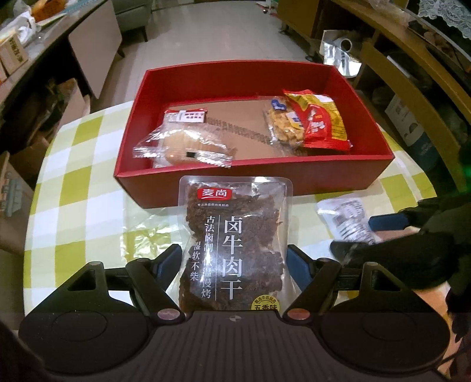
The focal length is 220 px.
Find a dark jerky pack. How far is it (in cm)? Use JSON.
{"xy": [236, 219], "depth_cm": 14.7}
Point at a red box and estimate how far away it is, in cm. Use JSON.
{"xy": [200, 83], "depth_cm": 29.1}
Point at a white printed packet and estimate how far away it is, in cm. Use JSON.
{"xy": [344, 214], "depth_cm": 22.4}
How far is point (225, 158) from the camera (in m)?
0.184
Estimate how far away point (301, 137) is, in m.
0.251
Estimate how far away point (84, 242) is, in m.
0.217
